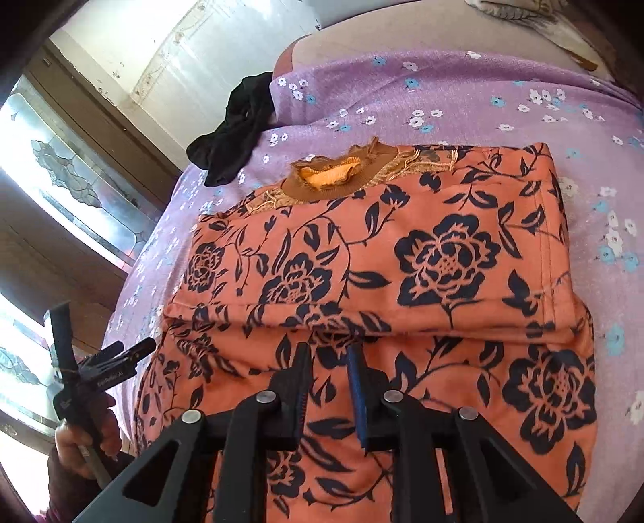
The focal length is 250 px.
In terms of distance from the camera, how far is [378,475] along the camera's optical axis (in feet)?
0.366

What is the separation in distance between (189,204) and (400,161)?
55.4 cm

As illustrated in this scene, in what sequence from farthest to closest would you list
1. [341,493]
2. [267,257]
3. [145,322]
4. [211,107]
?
[211,107] > [145,322] > [267,257] > [341,493]

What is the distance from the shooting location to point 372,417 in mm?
71

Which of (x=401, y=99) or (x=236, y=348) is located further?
(x=401, y=99)

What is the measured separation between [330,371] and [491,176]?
0.668ft

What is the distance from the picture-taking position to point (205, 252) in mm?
313

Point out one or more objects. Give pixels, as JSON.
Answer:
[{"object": "bedspread", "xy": [483, 96]}]

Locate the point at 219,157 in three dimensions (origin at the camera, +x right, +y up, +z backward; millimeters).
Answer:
(-252, 300, -489)

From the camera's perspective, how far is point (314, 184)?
0.291 m

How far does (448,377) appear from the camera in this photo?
12.5 centimetres

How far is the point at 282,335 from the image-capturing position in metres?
0.205

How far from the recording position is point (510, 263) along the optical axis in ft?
0.411

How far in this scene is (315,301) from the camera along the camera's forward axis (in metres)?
0.188

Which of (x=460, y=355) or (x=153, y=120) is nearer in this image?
(x=460, y=355)

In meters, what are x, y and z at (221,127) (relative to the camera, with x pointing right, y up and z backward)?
(-0.306, 0.456, -0.567)

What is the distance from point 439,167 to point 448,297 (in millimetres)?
149

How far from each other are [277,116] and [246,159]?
0.128 meters
